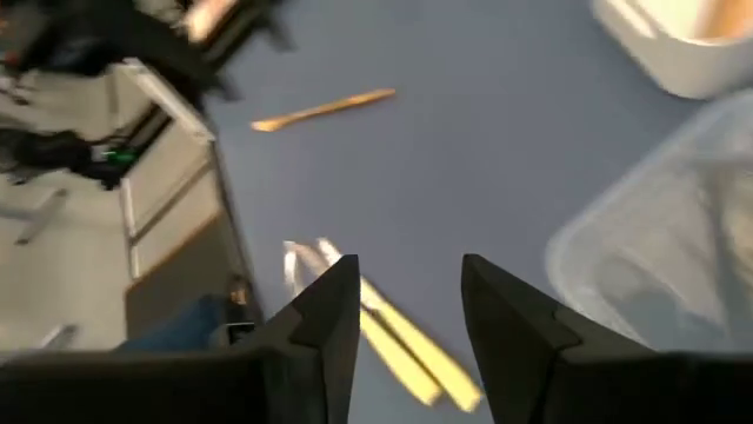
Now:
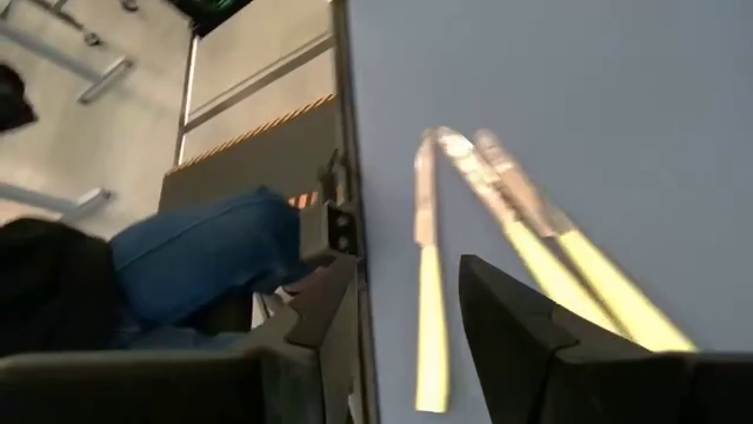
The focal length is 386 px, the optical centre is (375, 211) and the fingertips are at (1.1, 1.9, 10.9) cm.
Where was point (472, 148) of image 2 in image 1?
[316, 255]
